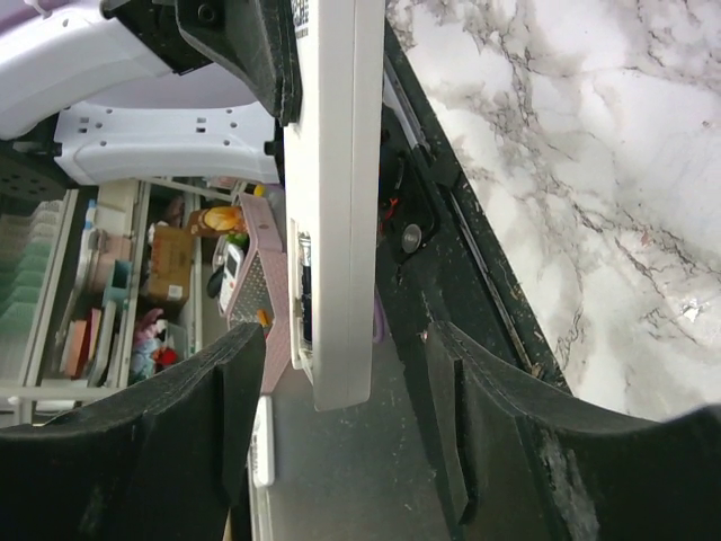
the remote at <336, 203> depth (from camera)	12 cm
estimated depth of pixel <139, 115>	40 cm
